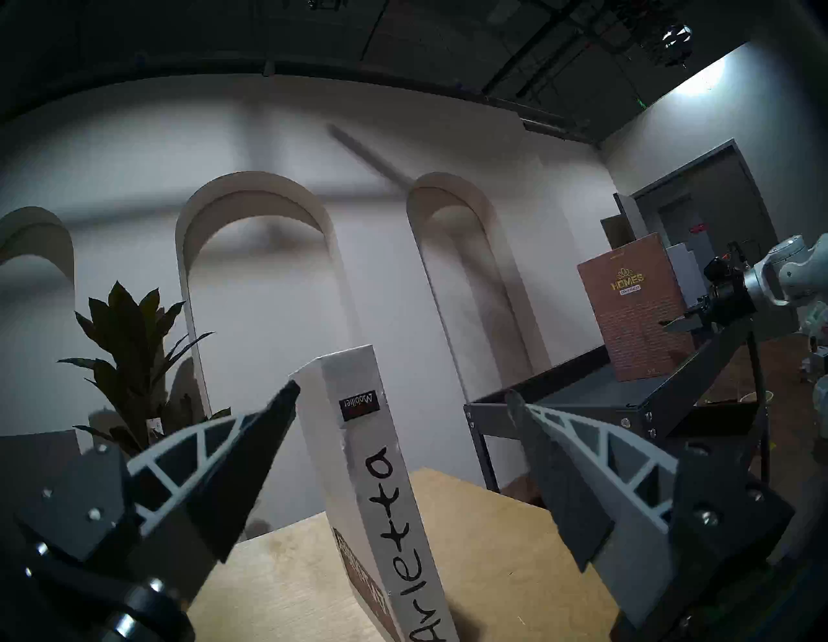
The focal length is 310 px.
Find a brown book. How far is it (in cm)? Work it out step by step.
Location: (634, 293)
Opposite edges: (599, 325), (682, 296)
Size in the image = √((682 − 599)² + (325 − 296)²) = 88 px
Real size ≈ 17.2 cm
Depth = focal length × real size ÷ size in the image = 310 × 17.2 ÷ 88 = 60.6 cm
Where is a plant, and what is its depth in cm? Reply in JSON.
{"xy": [127, 328], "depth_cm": 96.4}
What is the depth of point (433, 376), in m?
1.764
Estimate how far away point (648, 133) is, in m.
3.194
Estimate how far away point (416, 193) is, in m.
2.294
